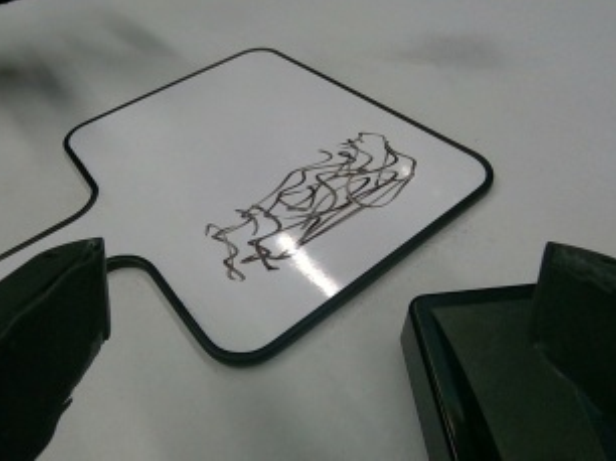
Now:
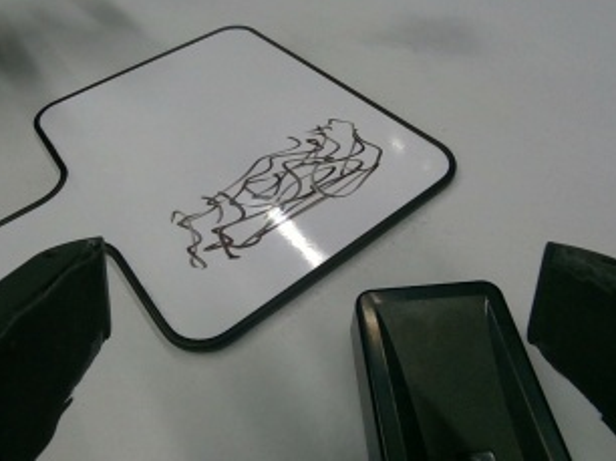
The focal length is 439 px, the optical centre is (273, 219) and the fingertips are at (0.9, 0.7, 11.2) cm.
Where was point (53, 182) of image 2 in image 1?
[84, 200]
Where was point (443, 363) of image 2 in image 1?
[511, 368]
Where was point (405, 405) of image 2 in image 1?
[473, 412]
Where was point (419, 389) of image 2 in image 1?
[487, 395]
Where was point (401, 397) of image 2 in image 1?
[468, 404]
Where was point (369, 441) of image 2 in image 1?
[432, 453]
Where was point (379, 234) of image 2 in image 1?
[420, 243]
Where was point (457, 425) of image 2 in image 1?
[533, 432]
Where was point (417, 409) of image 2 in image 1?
[487, 416]
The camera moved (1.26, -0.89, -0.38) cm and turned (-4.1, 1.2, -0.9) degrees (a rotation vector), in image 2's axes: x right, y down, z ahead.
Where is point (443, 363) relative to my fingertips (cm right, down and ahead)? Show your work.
Same point in image 1: (511, 368)
Lens distortion: small
Corrected for the turn = (511, 368) rotated by (4.1, -1.2, 0.9) degrees = (492, 336)
Parallax in x = 492 - 443 = 49 px
Pixels from centre = 492 - 273 = 219 px
Depth = (focal length * move right - pixels from centre * move ahead) / parallax = (439 * 1.26 - 219 * (-0.38)) / 49 = (553.14 - (-83.22)) / 49 = 636.36 / 49 = 13.0 cm
Right of the camera = (x - centre x) * depth / focal length = (443 - 273) * 13.0 / 439 = 5.0 cm
Down from the camera = (y - centre y) * depth / focal length = (363 - 219) * 13.0 / 439 = 4.3 cm
From the fingertips = (right, down, depth) - fingertips = (5.0, 4.3, 13.0) - (0.9, 0.7, 11.2) = (4.1, 3.6, 1.8) cm
Would the fingertips close on that exact spot? no
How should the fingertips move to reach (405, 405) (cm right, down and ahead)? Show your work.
Same point in image 1: (473, 412)
Lens distortion: small
Corrected for the turn = (473, 412) rotated by (4.1, -1.2, 0.9) degrees = (454, 377)
Parallax in x = 454 - 405 = 49 px
Pixels from centre = 454 - 273 = 181 px
Depth = (focal length * move right - pixels from centre * move ahead) / parallax = (439 * 1.26 - 181 * (-0.38)) / 49 = (553.14 - (-68.78)) / 49 = 621.92 / 49 = 12.7 cm
Right of the camera = (x - centre x) * depth / focal length = (405 - 273) * 12.7 / 439 = 3.8 cm
Down from the camera = (y - centre y) * depth / focal length = (405 - 219) * 12.7 / 439 = 5.4 cm
From the fingertips = (right, down, depth) - fingertips = (3.8, 5.4, 12.7) - (0.9, 0.7, 11.2) = (2.9, 4.7, 1.5) cm
Would the fingertips close on that exact spot? no
